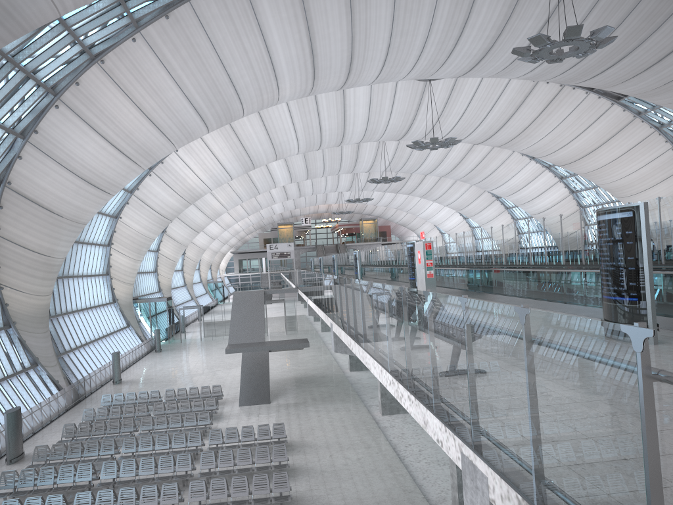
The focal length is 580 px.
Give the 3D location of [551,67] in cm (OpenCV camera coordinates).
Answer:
(1238, -1064, 3352)

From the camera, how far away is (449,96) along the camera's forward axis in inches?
1775

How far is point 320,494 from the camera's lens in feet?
52.5

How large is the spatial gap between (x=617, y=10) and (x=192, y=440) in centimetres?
2730

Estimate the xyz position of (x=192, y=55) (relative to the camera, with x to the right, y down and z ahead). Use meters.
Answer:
(-6.30, -8.64, 25.59)

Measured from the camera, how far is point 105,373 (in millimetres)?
34968

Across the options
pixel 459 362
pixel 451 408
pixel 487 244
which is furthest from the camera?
pixel 487 244

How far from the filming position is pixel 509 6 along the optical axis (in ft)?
90.8

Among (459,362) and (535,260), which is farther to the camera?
(535,260)

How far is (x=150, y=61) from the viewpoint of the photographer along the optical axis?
24.9 metres

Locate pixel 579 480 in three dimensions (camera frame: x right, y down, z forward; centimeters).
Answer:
(108, 101, 259)

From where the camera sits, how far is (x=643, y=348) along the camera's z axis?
82.0 inches

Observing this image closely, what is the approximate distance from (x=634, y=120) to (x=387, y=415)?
35432 mm

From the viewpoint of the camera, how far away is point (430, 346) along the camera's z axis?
16.4 ft

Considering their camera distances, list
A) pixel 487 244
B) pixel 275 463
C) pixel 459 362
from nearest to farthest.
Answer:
pixel 459 362 → pixel 275 463 → pixel 487 244

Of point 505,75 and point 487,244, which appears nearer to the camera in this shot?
point 487,244

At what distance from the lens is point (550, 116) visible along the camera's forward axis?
47.0m

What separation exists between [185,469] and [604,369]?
17.0m

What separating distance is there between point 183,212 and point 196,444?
45.6 m

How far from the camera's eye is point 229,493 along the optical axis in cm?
1549

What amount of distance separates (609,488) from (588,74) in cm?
3655

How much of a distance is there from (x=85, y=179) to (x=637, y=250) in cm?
2604

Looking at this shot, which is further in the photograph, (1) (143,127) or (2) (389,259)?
(2) (389,259)
